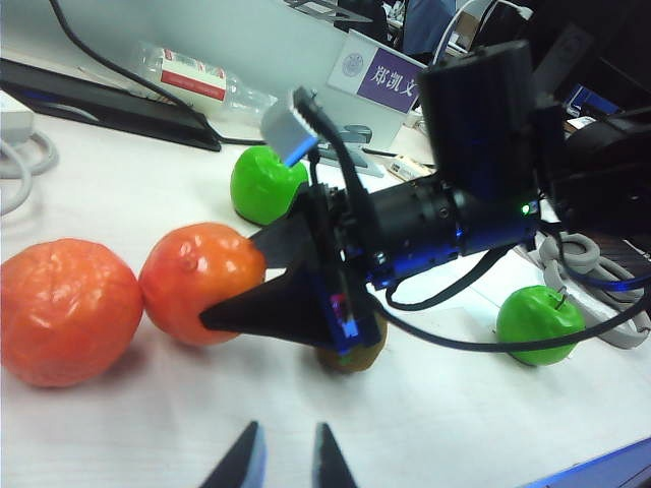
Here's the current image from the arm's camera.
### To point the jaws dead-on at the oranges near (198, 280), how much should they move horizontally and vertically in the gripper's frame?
left 6.8 cm, down 6.3 cm

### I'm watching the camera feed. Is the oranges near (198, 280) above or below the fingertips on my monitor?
above

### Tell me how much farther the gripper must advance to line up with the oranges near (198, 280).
15.2 cm

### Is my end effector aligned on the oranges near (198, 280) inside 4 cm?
no

